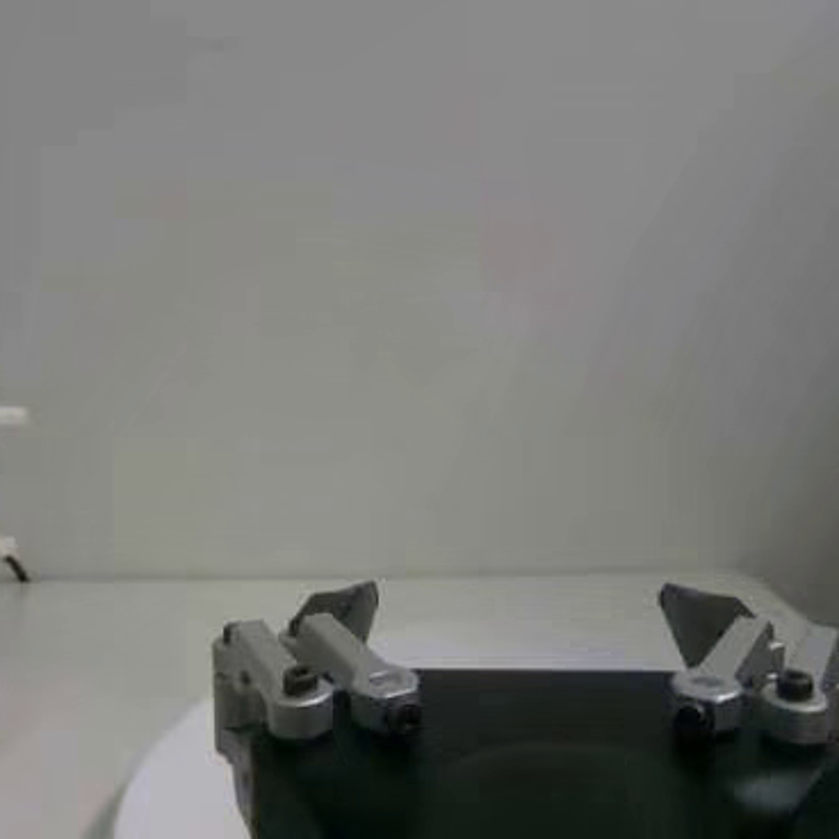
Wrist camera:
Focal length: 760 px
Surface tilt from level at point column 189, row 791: 20 degrees
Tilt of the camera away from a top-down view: 83 degrees
